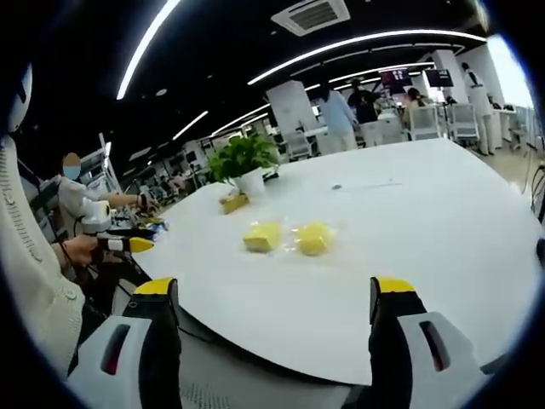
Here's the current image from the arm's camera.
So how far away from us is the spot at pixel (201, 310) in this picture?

Roughly 0.330 m.

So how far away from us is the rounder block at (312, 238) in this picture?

Roughly 0.391 m.

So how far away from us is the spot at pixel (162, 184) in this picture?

Roughly 5.135 m.

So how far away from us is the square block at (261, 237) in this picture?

Roughly 0.460 m.

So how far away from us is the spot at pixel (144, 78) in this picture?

Roughly 2.066 m.

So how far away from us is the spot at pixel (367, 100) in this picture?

Roughly 2.230 m.

